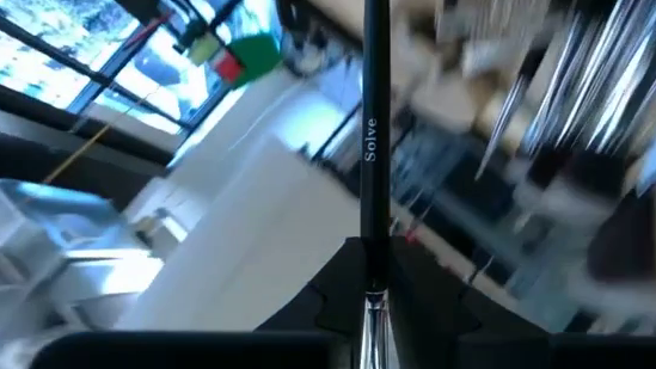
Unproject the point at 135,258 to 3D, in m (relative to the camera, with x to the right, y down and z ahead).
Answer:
(-1.742, 0.673, 3.552)

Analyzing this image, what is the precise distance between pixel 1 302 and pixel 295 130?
3.03 meters

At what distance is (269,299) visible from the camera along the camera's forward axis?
1.050 ft

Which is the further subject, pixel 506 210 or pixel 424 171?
pixel 424 171

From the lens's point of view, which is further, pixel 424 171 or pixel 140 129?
pixel 140 129

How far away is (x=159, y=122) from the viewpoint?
3960mm

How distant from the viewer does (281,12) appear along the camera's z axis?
0.57m

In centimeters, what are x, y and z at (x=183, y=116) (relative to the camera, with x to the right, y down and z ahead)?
(-150.5, -71.0, 409.6)

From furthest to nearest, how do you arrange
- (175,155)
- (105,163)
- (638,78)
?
(175,155), (105,163), (638,78)

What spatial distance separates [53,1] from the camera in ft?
9.21

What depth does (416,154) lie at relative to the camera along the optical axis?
11.700 feet

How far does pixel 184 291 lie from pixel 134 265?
3644mm

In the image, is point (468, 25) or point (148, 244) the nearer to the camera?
point (468, 25)

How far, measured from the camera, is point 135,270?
3.50m

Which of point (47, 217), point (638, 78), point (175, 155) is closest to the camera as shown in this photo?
point (638, 78)

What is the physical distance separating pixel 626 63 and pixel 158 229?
13.843ft

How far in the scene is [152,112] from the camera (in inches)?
151.54

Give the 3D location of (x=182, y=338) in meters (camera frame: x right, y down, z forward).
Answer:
(-0.014, 0.014, 0.036)

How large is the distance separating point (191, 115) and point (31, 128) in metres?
1.37

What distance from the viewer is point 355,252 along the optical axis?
0.09m

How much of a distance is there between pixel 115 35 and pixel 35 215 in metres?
1.60

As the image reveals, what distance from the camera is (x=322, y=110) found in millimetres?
4611

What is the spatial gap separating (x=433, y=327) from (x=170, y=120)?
14.173ft
